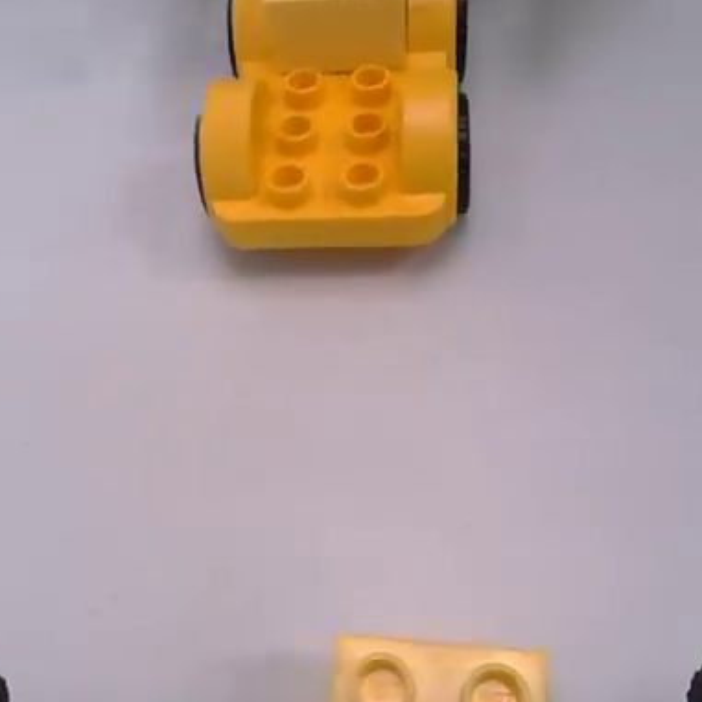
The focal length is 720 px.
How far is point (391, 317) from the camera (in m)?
0.163
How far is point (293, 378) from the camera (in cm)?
15.8
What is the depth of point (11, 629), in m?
0.137
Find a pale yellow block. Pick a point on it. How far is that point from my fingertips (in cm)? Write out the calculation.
Where the fingertips would meet: at (343, 677), depth: about 9.5 cm
Pale yellow block: at (330, 17), depth: about 16.3 cm
Forward = object depth - fingertip depth = 16.3 - 9.5 = 6.8 cm
Right of the fingertips: about -0.3 cm
Down from the fingertips: about -12.5 cm
Straight-line distance = sqrt(forward^2 + right^2 + down^2) = sqrt(6.8^2 + (-0.3)^2 + (-12.5)^2) = 14.2 cm
